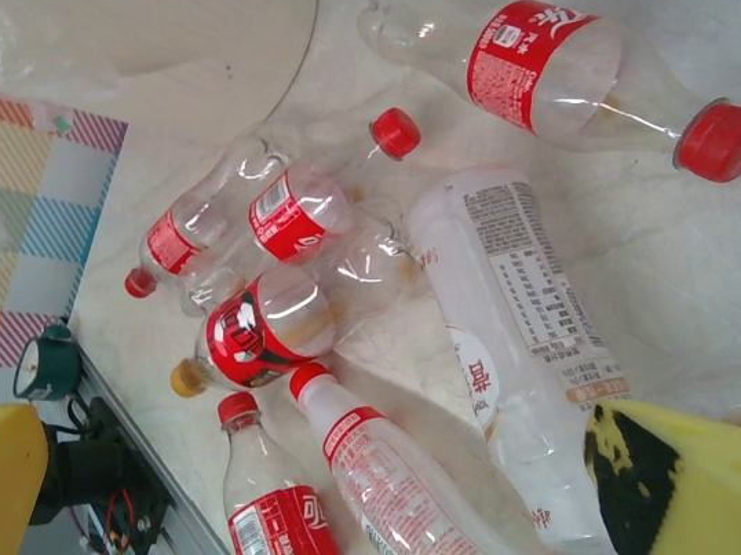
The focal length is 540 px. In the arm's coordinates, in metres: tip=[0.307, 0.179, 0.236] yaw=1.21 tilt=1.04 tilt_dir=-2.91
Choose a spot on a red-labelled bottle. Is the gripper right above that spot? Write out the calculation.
Red-labelled bottle: pixel (273, 510)
Where the gripper would land: (653, 415)
Gap right in the picture ≈ -0.211 m
Gap up in the picture ≈ -0.054 m
Picture right, in the arm's axes = (cos(yaw), sin(yaw)) = (cos(1.21), sin(1.21)) = (0.353, 0.936)
Picture up, in the arm's axes = (-sin(yaw), cos(yaw)) = (-0.936, 0.353)
Move = gap right × picture right + gap up × picture up = -0.211 × (0.353, 0.936) + (-0.054) × (-0.936, 0.353) = (-0.024, -0.217) m
Goal = tip + move = (0.307, 0.179) + (-0.024, -0.217) = (0.283, -0.038) m
Length of the move = √((-0.024)² + (-0.217)²) = 0.218 m
Lined up (within 0.02 m)? 0.218 ≥ 0.02, so no
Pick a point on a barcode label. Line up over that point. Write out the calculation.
Barcode label: pixel (276, 196)
Where the gripper would land: (653, 415)
Gap right in the picture ≈ -0.190 m
Gap up in the picture ≈ 0.146 m
Picture right, in the arm's axes = (cos(yaw), sin(yaw)) = (cos(1.21), sin(1.21)) = (0.353, 0.936)
Picture up, in the arm's axes = (-sin(yaw), cos(yaw)) = (-0.936, 0.353)
Move = gap right × picture right + gap up × picture up = -0.190 × (0.353, 0.936) + 0.146 × (-0.936, 0.353) = (-0.204, -0.126) m
Goal = tip + move = (0.307, 0.179) + (-0.204, -0.126) = (0.103, 0.053) m
Length of the move = √((-0.204)² + (-0.126)²) = 0.240 m
Lined up before the move (within 0.02 m)? 0.240 ≥ 0.02, so no
